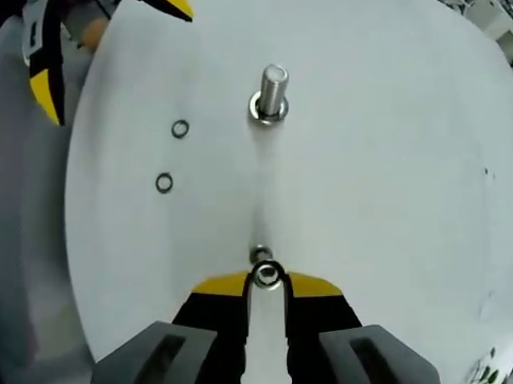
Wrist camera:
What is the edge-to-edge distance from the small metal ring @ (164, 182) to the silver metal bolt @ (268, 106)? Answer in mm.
91
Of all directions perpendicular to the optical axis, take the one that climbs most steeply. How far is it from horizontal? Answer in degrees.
7
